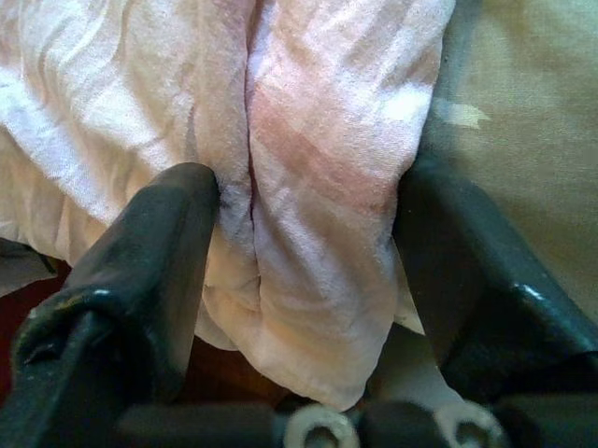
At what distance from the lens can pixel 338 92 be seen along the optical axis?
77mm

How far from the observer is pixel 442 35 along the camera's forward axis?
0.247ft

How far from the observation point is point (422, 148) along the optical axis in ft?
0.277

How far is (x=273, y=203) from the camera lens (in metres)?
0.092

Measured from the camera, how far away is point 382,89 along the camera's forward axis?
3.03 inches

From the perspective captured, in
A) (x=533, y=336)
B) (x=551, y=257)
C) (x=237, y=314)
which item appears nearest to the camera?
(x=533, y=336)

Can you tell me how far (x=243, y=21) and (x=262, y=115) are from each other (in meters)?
0.020

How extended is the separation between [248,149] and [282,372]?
3.20 inches

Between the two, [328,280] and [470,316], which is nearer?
[470,316]

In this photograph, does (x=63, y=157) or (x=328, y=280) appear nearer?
(x=328, y=280)

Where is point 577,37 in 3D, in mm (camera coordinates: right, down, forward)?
(51, -33, 66)

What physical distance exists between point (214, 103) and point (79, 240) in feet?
0.383

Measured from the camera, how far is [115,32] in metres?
0.109

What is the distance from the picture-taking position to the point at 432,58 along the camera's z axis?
0.077 meters

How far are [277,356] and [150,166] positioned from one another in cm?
7.5

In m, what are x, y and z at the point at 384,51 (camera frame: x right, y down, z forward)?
(0.018, -0.035, 0.075)

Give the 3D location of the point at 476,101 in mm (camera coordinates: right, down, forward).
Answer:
(39, -26, 80)

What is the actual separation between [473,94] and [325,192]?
3.9 cm

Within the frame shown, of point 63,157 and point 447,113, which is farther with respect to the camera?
point 63,157

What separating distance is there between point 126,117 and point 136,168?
1.6cm

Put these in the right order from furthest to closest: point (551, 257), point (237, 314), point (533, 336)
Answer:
point (237, 314) > point (551, 257) > point (533, 336)

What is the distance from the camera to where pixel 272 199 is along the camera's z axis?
0.300ft

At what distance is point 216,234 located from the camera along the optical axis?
103 millimetres
